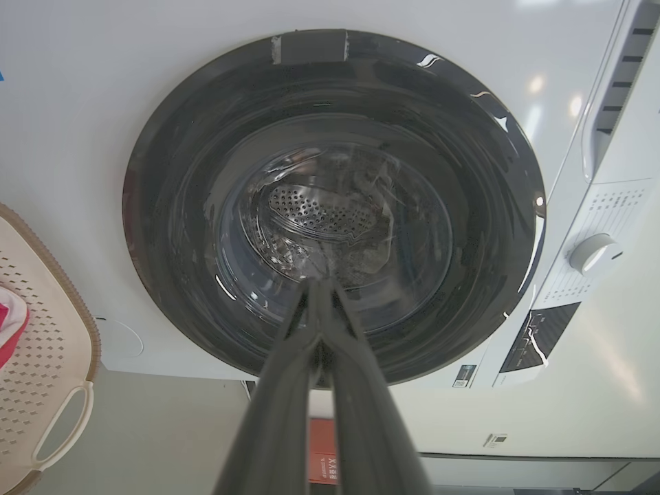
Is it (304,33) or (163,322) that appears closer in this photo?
(304,33)

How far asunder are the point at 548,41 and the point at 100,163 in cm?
47.8

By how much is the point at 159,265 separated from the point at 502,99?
0.437 metres

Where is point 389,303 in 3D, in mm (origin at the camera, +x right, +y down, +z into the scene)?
(86, 82, 498)

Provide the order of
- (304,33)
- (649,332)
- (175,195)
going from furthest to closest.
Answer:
(649,332) → (175,195) → (304,33)

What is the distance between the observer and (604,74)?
29.5 cm

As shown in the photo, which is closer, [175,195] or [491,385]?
[175,195]

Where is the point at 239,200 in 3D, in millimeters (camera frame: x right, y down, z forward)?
(-115, -59, 422)

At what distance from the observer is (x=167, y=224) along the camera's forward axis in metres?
0.405

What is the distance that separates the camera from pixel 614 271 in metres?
0.465

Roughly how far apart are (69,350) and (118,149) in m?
0.301

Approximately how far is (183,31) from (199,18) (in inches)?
0.76

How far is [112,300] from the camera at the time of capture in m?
0.528

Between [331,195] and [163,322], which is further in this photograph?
[163,322]

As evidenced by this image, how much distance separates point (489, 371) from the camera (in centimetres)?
57.2

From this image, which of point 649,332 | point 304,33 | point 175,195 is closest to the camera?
point 304,33

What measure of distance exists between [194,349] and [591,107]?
2.077 feet

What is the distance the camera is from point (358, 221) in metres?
0.453

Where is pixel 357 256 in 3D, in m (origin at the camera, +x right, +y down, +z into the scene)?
(0.039, 0.013, 0.484)

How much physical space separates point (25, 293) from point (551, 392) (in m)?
0.887

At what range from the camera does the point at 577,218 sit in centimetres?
38.5

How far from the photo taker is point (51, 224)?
1.470 ft

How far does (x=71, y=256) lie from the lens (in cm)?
48.1
